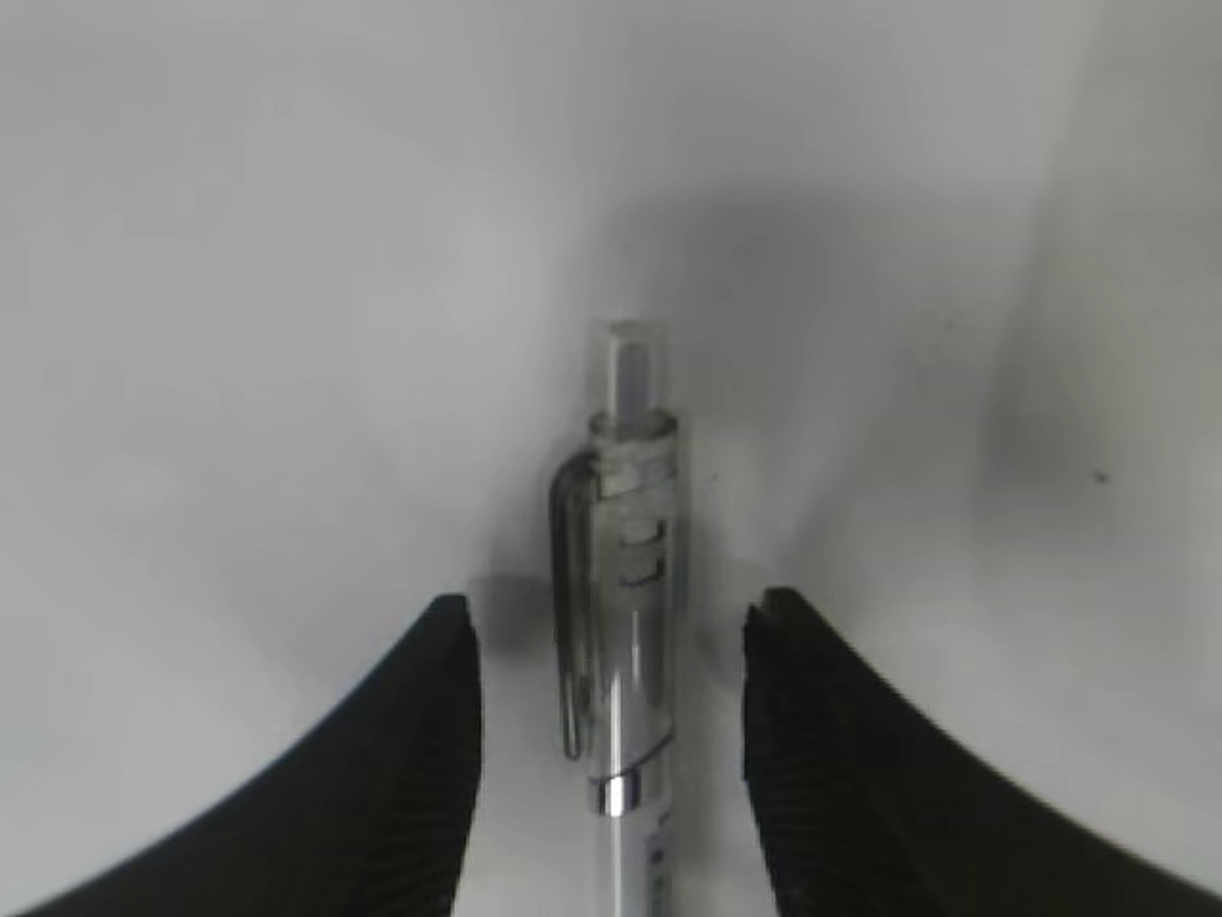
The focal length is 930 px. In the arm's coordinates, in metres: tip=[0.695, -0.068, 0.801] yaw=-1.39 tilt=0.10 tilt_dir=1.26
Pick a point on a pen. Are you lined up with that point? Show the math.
Pen: at (617, 545)
Spot straight below the gripper: (605, 619)
Gap right in the image ≈ 0.002 m
Gap up in the image ≈ 0.014 m
Image right, in the arm's axes = (cos(yaw), sin(yaw)) = (cos(-1.39), sin(-1.39)) = (0.180, -0.984)
Image up, in the arm's axes = (-sin(yaw), cos(yaw)) = (0.984, 0.180)
Move = gap right · image right + gap up · image up = 0.002 · (0.180, -0.984) + 0.014 · (0.984, 0.180) = (0.014, 0.001) m
Target = tip + move = (0.695, -0.068) + (0.014, 0.001) = (0.709, -0.067) m
Distance to move = √(0.014² + 0.001²) = 0.014 m
Lined up (within 0.02 m)? 0.014 < 0.02, so yes
